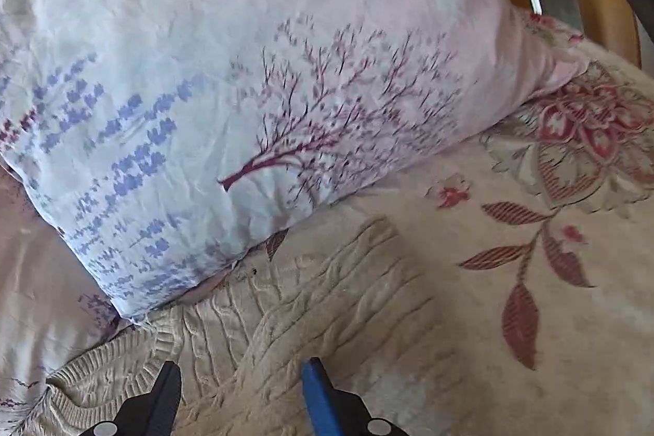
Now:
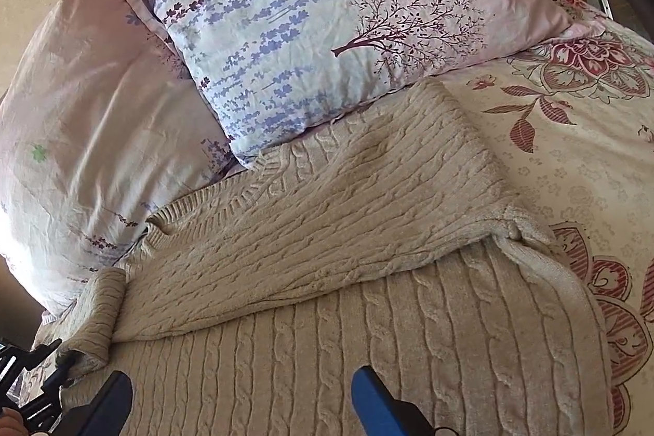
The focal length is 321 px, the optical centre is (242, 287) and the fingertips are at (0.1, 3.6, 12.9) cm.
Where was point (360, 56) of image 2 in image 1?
[264, 184]
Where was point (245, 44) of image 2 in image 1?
[94, 182]
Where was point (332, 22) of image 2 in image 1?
[215, 132]
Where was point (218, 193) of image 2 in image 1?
[112, 359]
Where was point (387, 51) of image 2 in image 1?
[307, 169]
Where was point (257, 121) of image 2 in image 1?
[134, 286]
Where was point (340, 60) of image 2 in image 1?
[233, 194]
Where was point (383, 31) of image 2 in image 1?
[300, 137]
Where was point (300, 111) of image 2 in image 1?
[186, 270]
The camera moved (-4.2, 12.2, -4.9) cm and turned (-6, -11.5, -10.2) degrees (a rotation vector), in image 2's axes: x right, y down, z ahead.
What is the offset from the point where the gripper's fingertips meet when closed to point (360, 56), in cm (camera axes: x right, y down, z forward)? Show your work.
In image 1: (264, 184)
Lens distortion: too large to triangulate
Depth ≈ 19.6 cm
Right of the camera ≈ 9.5 cm
Down from the camera ≈ -18.5 cm
From the fingertips = (right, down, depth) − fingertips = (9.5, -18.5, 19.6) − (0.1, 3.6, 12.9) = (9.4, -22.1, 6.7) cm
Would closing now pinch that exact spot? no
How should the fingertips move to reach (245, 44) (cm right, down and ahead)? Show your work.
In image 1: (94, 182)
Lens distortion: too large to triangulate
Depth ≈ 22.6 cm
Right of the camera ≈ 0.2 cm
Down from the camera ≈ -21.5 cm
From the fingertips = (right, down, depth) − fingertips = (0.2, -21.5, 22.6) − (0.1, 3.6, 12.9) = (0.1, -25.1, 9.7) cm
Would closing now pinch that exact spot? no
